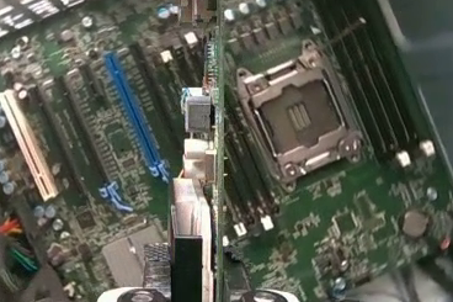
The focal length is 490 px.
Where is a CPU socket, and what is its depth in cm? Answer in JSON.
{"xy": [297, 107], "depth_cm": 37.4}
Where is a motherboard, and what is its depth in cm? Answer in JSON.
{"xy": [340, 197], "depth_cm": 37.7}
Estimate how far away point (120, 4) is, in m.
0.370
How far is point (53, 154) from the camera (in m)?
0.369
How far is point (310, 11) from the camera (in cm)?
37.4
